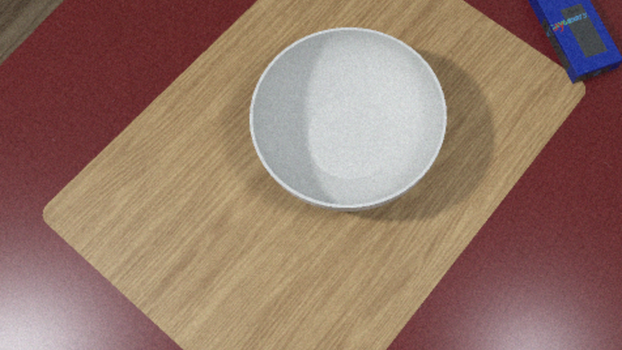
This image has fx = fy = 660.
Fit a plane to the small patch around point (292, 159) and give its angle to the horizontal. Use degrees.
36
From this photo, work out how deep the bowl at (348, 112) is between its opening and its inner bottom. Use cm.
7.4
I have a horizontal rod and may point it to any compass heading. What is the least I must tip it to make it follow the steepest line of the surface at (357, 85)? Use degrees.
30
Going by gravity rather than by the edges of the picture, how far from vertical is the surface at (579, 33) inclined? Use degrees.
90
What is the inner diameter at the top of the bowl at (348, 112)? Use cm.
21.6
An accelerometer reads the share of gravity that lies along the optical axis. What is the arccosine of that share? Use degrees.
19
